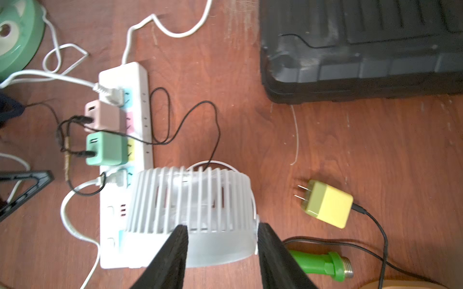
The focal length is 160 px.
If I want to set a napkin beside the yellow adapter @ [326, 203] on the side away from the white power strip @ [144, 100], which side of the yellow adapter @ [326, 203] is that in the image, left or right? Right.
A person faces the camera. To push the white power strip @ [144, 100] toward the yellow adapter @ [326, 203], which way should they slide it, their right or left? Left.
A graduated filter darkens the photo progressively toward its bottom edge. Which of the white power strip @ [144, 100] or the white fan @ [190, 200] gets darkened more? The white fan.
